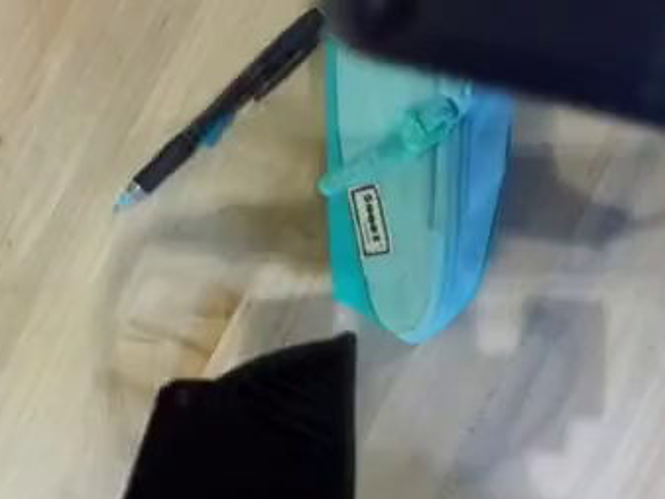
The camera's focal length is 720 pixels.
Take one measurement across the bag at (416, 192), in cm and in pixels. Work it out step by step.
Actual size ~ 8.4 cm
Opposite edges: (319, 190), (498, 195)
Apparent size = sqrt((498 - 319)**2 + (195 - 190)**2) = 179 px
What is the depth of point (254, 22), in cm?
37.1
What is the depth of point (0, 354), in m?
0.367
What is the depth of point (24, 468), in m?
0.368
